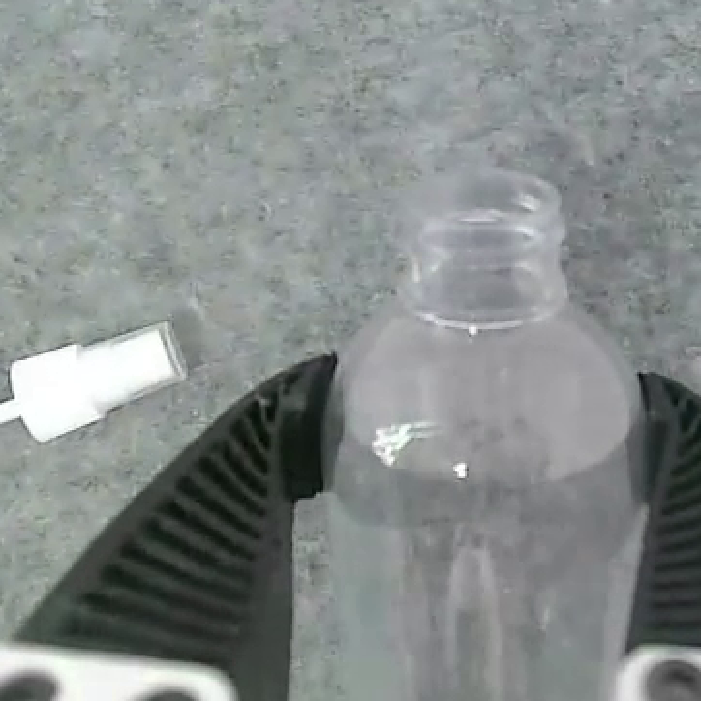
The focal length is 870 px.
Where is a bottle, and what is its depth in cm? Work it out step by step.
Position in the image: (485, 421)
Opposite edges: (324, 443), (641, 443)
Span in the image = 641 - 324 = 317 px
Actual span: about 4.5 cm
Depth = focal length * actual span / span in the image = 870 * 4.5 / 317 = 12.4 cm
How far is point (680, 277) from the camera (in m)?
0.27
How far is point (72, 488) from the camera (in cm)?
24.4
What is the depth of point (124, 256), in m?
0.27
